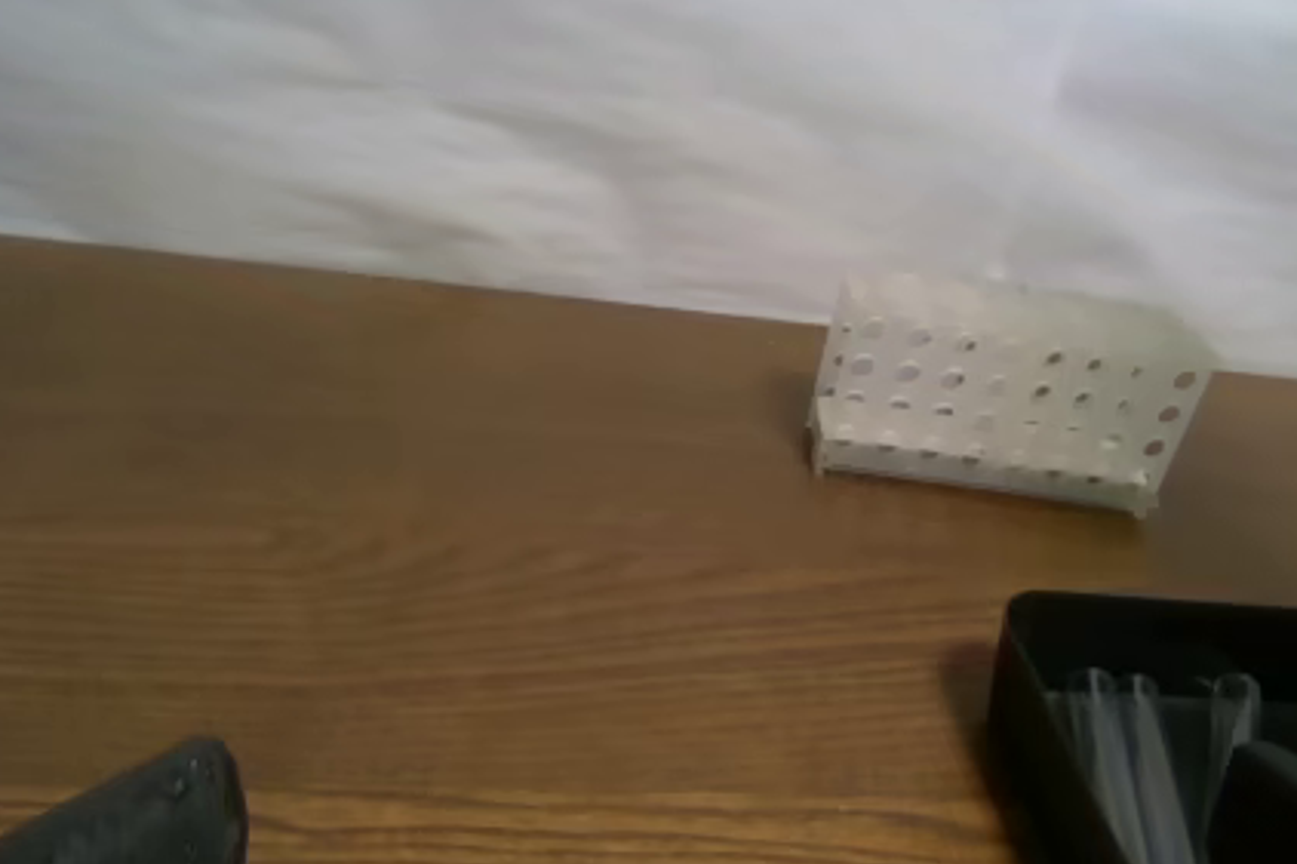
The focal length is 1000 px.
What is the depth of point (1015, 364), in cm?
48.4
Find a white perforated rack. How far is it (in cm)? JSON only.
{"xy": [1009, 388], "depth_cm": 49.0}
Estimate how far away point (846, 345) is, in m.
0.48
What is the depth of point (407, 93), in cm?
56.4
